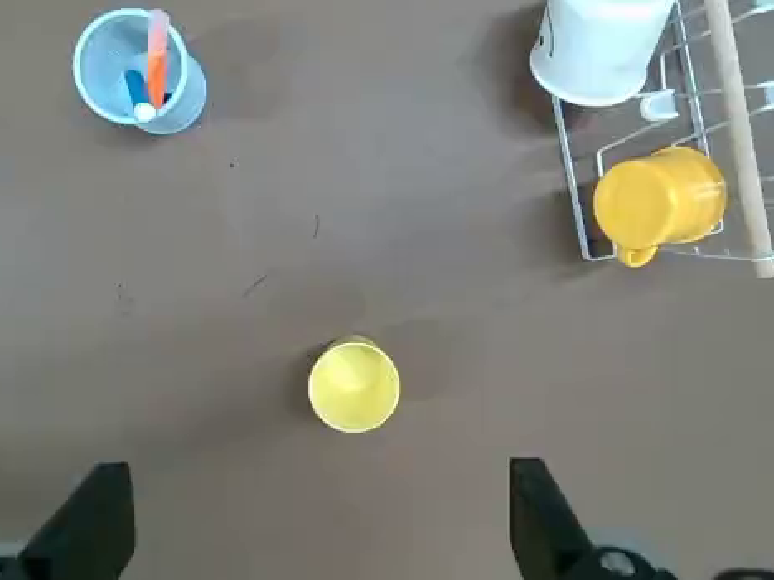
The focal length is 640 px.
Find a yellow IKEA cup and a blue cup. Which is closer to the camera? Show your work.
Yellow IKEA cup: pixel (663, 198), depth ~ 44.5 cm
Blue cup: pixel (111, 45), depth ~ 52.8 cm
Compare the depths: 44.5 < 52.8
Answer: yellow IKEA cup
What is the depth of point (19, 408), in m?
0.611
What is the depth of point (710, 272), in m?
0.617
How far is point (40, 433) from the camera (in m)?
0.613
